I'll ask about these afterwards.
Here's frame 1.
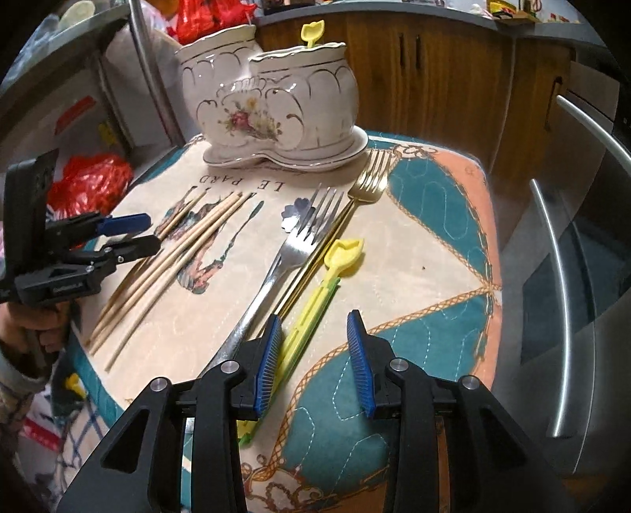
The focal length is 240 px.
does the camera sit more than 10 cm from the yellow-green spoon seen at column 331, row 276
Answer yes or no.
yes

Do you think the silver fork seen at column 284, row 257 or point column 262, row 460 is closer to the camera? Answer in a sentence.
The nearer one is point column 262, row 460.

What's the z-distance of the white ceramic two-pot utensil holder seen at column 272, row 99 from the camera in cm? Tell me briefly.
About 15.1 cm.

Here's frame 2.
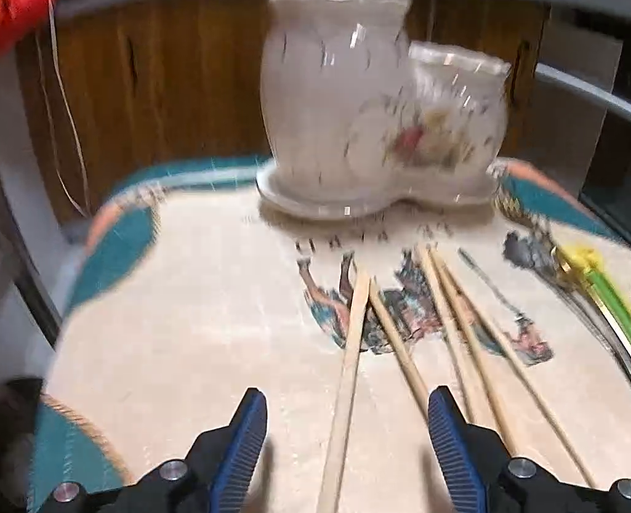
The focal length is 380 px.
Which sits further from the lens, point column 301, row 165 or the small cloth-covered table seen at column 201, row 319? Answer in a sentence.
Point column 301, row 165 is further.

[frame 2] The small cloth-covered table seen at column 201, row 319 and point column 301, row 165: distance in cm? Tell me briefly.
Looks like 11.1 cm.

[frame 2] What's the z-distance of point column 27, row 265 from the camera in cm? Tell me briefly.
Maybe 37.3 cm.

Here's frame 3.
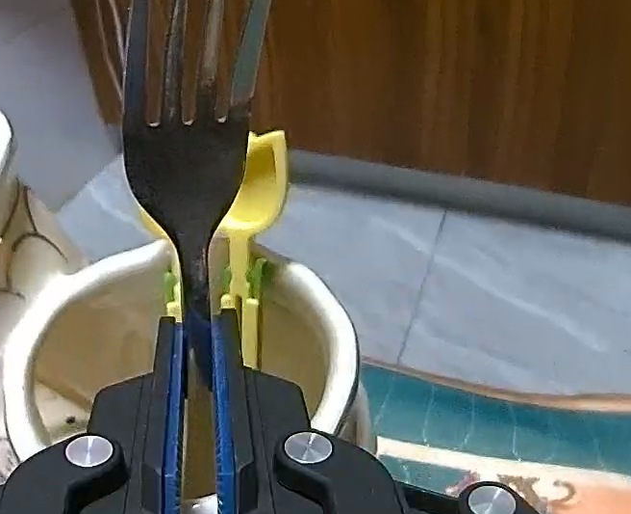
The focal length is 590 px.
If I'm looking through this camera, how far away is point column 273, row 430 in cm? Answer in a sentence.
That's 9.0 cm.

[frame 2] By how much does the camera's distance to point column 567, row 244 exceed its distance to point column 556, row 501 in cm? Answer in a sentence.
Point column 567, row 244 is 19.7 cm farther back.

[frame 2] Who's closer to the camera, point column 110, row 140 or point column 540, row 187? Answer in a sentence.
Point column 540, row 187 is nearer the lens.

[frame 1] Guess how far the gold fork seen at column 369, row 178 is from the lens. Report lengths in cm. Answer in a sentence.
The gold fork seen at column 369, row 178 sits about 20.6 cm away.

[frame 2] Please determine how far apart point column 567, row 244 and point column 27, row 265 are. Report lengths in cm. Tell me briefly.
About 56.9 cm, straight-line.

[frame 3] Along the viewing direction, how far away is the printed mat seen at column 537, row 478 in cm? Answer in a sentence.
I'd say 21.5 cm.

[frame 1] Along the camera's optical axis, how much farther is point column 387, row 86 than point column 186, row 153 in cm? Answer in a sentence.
It's 46.6 cm farther away.

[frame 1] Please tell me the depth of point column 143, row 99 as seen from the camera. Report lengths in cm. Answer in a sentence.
The camera is 55.7 cm from point column 143, row 99.

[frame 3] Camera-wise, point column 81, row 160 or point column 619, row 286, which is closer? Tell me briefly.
Point column 619, row 286, I think.

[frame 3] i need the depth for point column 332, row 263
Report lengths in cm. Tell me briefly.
Depth: 105.5 cm.

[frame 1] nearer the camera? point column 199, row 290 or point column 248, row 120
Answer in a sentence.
Point column 199, row 290 is the nearer one.

